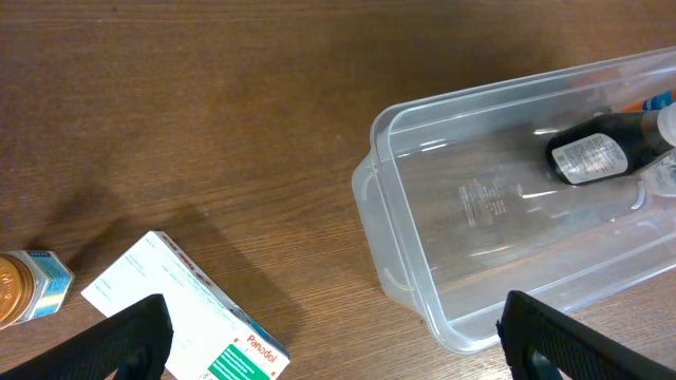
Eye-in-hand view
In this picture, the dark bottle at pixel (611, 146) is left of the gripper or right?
right

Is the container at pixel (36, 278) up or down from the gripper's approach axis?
down

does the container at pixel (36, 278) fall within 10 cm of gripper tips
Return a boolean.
false

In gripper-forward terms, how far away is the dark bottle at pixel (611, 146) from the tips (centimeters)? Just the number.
17.0

